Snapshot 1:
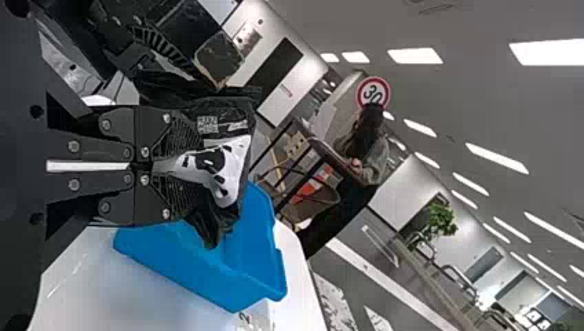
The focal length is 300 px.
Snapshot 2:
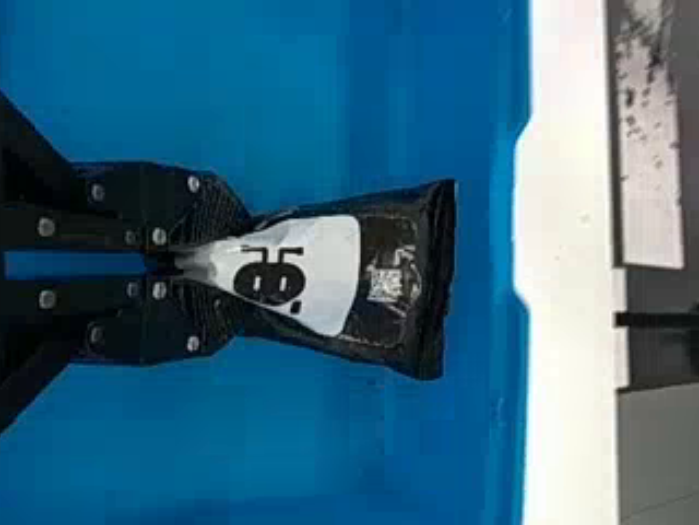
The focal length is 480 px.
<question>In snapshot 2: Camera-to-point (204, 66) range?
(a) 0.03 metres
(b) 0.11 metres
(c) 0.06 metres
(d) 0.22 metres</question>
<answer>(d)</answer>
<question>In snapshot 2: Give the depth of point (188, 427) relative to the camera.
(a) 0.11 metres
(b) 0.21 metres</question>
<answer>(b)</answer>
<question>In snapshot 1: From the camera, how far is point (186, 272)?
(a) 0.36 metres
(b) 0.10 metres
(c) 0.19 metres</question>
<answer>(a)</answer>
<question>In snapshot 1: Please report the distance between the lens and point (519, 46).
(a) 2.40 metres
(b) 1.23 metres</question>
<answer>(a)</answer>
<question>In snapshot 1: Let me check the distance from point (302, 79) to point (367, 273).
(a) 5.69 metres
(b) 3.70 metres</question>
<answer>(b)</answer>
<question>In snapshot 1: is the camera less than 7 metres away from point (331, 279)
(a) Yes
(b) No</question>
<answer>(a)</answer>
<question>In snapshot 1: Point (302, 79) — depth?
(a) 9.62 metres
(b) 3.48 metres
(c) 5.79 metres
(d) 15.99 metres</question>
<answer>(c)</answer>
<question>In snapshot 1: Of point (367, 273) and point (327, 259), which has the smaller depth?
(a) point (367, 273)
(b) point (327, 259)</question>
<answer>(b)</answer>
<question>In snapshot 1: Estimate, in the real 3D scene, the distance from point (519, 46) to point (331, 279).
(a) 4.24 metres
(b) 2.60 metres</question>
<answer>(b)</answer>
